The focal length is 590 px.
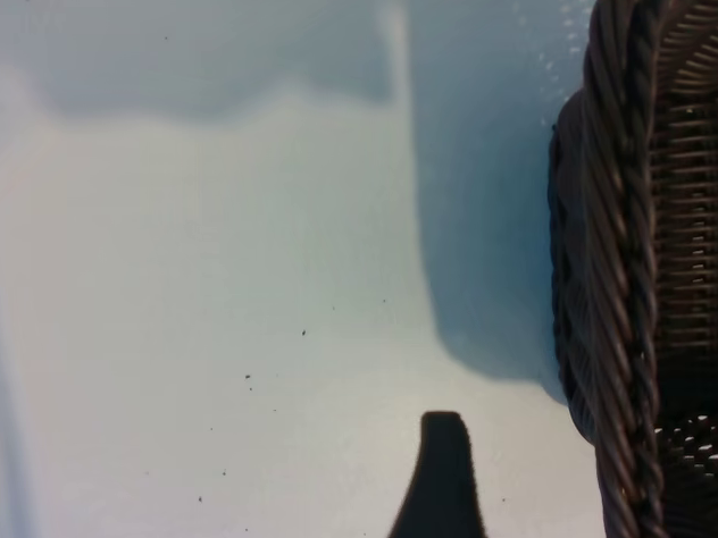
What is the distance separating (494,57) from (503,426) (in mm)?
184

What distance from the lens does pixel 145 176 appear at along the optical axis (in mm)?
266

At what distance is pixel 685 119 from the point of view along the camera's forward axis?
266mm

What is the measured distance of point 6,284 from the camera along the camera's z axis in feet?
0.872

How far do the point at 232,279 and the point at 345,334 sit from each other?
6.0 centimetres

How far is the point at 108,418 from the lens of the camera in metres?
0.279

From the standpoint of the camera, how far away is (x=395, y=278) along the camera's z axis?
28.5cm

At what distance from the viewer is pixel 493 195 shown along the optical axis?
28.6cm

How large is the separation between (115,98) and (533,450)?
265 millimetres

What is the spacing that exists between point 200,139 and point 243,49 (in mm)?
45

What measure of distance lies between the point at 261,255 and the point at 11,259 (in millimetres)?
109

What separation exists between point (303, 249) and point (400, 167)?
60mm

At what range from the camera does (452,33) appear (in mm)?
272

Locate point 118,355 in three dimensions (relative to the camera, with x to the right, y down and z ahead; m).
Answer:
(-0.111, 0.040, 0.276)

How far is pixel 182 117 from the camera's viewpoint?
0.264 meters

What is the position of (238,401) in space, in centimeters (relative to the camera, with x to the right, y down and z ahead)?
(-5.8, 6.4, 28.5)

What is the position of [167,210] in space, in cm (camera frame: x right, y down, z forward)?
(-8.7, -2.7, 26.9)

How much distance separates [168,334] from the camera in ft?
0.910
